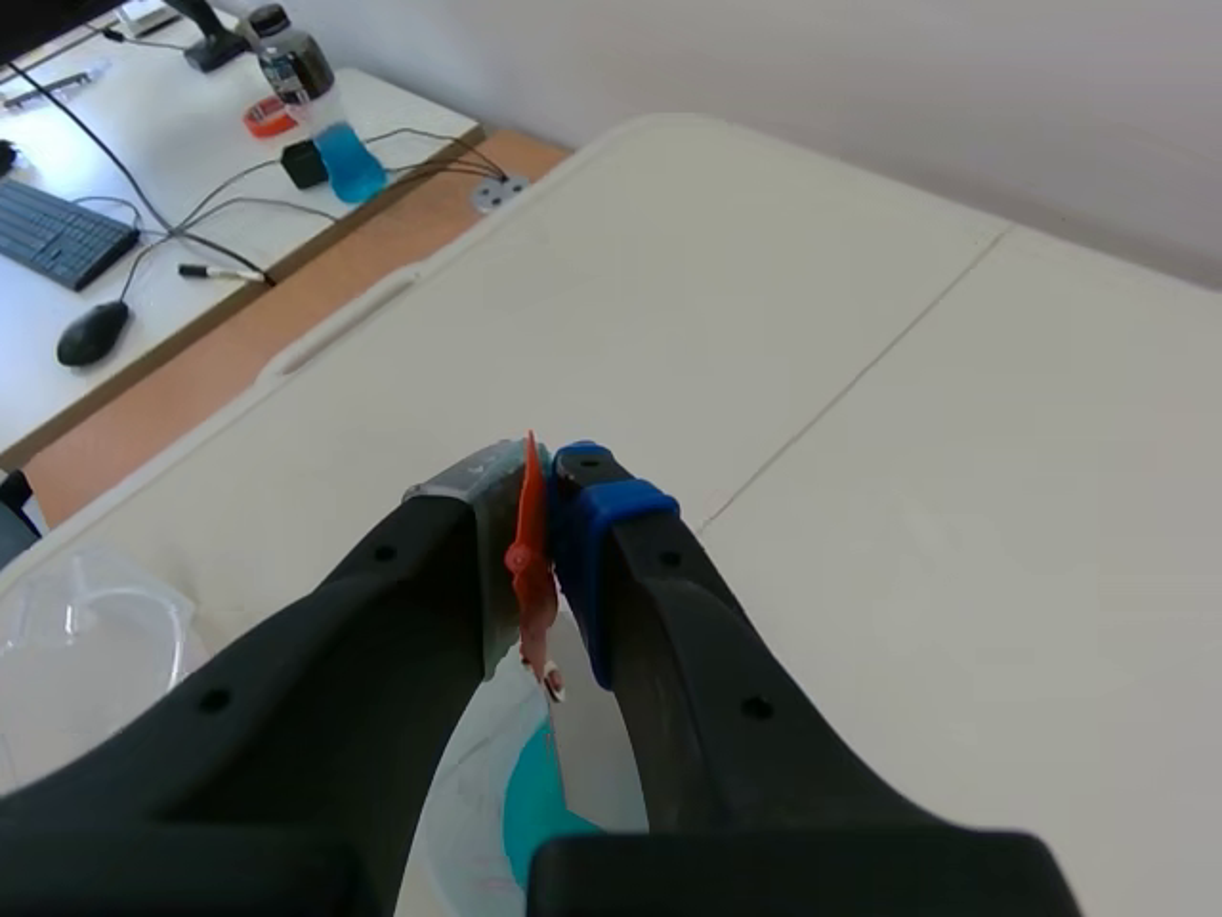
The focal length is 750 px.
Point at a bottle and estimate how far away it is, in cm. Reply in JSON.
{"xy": [294, 65], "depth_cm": 80.7}
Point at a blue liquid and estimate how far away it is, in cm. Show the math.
Pixel: (358, 176)
Edges: (328, 179), (365, 149)
Apparent span = sqrt((365 - 328)^2 + (179 - 149)^2) = 48 px
Actual span: about 6.0 cm
Depth = focal length * actual span / apparent span = 750 * 6.0 / 48 = 93.8 cm
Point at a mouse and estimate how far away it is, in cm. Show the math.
Pixel: (90, 335)
Edges: (60, 362), (127, 308)
Apparent span = sqrt((127 - 60)^2 + (362 - 308)^2) = 86 px
Actual span: about 9.6 cm
Depth = focal length * actual span / apparent span = 750 * 9.6 / 86 = 83.7 cm
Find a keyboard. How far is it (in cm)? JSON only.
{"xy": [62, 239], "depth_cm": 102.2}
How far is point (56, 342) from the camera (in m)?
0.901
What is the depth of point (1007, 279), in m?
0.369
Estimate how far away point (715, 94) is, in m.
0.692
